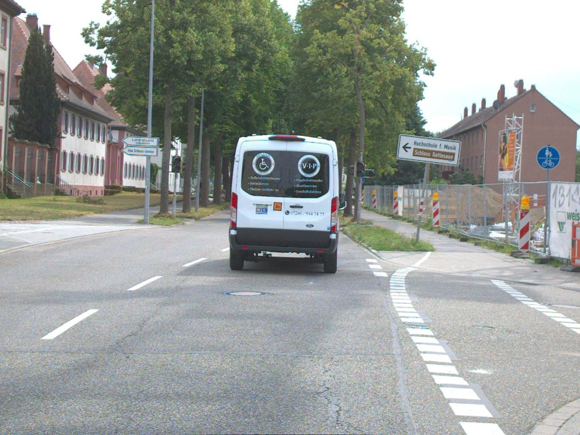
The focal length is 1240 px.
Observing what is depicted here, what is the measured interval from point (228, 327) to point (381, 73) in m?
47.3

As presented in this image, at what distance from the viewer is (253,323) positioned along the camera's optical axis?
45.5ft

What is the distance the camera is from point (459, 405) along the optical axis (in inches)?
349

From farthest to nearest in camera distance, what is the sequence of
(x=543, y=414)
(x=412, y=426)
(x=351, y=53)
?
1. (x=351, y=53)
2. (x=543, y=414)
3. (x=412, y=426)

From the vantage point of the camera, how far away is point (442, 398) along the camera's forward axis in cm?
913

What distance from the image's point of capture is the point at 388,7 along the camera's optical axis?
66966mm

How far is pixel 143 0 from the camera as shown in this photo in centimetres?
5178

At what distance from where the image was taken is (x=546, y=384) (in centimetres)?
1020

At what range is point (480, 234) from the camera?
43940 millimetres

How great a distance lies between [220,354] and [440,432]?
3.83 metres

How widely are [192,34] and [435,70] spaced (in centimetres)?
2382

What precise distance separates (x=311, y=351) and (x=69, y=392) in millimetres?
3146

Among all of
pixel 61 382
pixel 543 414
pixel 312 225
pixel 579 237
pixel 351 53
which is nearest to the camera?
pixel 543 414

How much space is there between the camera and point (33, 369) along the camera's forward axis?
1013 centimetres

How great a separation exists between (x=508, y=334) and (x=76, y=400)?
650 centimetres

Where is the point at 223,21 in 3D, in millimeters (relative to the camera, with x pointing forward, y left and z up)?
(53123, 2837, 8336)

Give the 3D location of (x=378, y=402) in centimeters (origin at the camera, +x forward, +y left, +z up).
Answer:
(890, -64, -131)

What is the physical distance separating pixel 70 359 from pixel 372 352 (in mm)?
2845

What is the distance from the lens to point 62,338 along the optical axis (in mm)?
12349

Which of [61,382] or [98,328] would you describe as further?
[98,328]

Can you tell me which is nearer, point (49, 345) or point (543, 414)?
point (543, 414)

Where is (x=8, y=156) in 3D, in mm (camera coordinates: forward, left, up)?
(73778, 16731, 3616)

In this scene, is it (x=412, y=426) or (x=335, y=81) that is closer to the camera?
(x=412, y=426)
